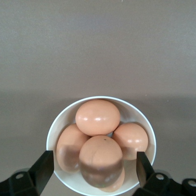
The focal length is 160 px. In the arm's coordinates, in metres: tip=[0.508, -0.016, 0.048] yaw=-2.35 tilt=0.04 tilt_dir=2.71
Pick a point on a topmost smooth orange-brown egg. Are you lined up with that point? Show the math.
Topmost smooth orange-brown egg: at (100, 160)
Going straight down, the gripper lands at: (96, 156)
Offset right in the picture ≈ 0.004 m
Offset up in the picture ≈ 0.007 m, ignoring height (the point only appears below the landing spot because of the viewpoint)
Picture right, in the arm's axes = (cos(yaw), sin(yaw)) = (cos(-2.35), sin(-2.35)) = (-0.703, -0.711)
Picture up, in the arm's axes = (-sin(yaw), cos(yaw)) = (0.711, -0.703)
Move = offset right × picture right + offset up × picture up = 0.004 × (-0.703, -0.711) + 0.007 × (0.711, -0.703) = (0.002, -0.008) m
Goal = tip + move = (0.508, -0.016) + (0.002, -0.008) = (0.510, -0.024) m
Length of the move = √(0.002² + (-0.008)²) = 0.008 m
Lined up (within 0.02 m)? 0.008 < 0.02, so yes
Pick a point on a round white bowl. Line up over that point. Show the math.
Round white bowl: at (66, 118)
Going straight down, the gripper lands at: (96, 156)
Offset right in the picture ≈ -0.035 m
Offset up in the picture ≈ 0.034 m
Picture right, in the arm's axes = (cos(yaw), sin(yaw)) = (cos(-2.35), sin(-2.35)) = (-0.703, -0.711)
Picture up, in the arm's axes = (-sin(yaw), cos(yaw)) = (0.711, -0.703)
Move = offset right × picture right + offset up × picture up = -0.035 × (-0.703, -0.711) + 0.034 × (0.711, -0.703) = (0.049, 0.001) m
Goal = tip + move = (0.508, -0.016) + (0.049, 0.001) = (0.557, -0.015) m
Length of the move = √(0.049² + 0.001²) = 0.049 m
Lined up already (within 0.02 m)? 0.049 ≥ 0.02, so no
